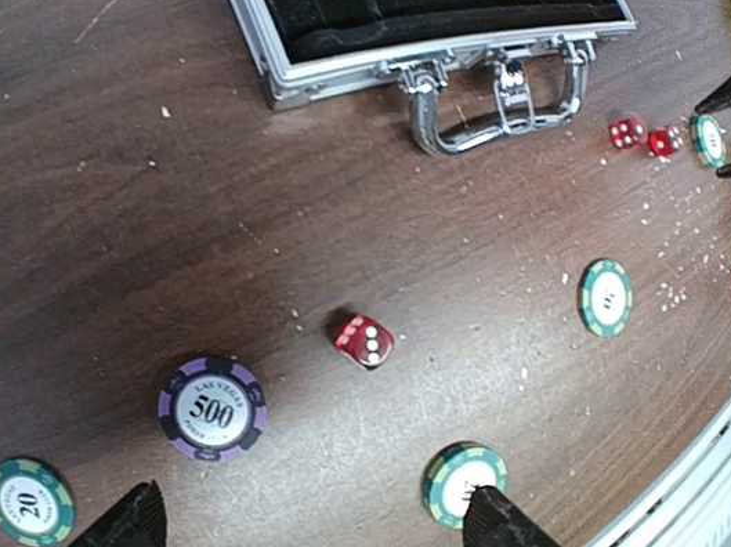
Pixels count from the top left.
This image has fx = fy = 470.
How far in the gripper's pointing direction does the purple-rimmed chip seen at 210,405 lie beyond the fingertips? 0.065 m
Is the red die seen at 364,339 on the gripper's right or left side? right
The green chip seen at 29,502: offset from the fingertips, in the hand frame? left 0.115 m; down 0.059 m; forward 0.034 m
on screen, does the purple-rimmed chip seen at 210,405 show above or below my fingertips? above
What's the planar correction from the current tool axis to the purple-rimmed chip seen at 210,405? left 0.038 m; down 0.024 m
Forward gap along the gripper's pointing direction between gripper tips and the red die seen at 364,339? 0.079 m
